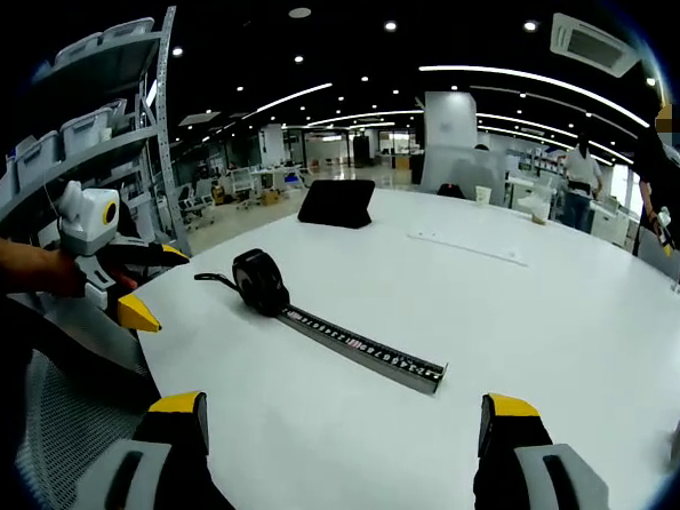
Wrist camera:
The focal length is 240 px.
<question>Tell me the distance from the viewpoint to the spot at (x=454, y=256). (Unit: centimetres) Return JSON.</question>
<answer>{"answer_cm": 44.7}</answer>
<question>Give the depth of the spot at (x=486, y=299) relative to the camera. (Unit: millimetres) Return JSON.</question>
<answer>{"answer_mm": 312}</answer>
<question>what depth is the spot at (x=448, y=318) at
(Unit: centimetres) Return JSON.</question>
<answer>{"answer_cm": 28.4}</answer>
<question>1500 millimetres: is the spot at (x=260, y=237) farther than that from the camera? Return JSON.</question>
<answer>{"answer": false}</answer>
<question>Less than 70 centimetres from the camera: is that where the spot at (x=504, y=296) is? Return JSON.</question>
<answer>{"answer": true}</answer>
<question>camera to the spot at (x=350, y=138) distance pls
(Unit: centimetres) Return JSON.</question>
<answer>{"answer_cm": 483.4}</answer>
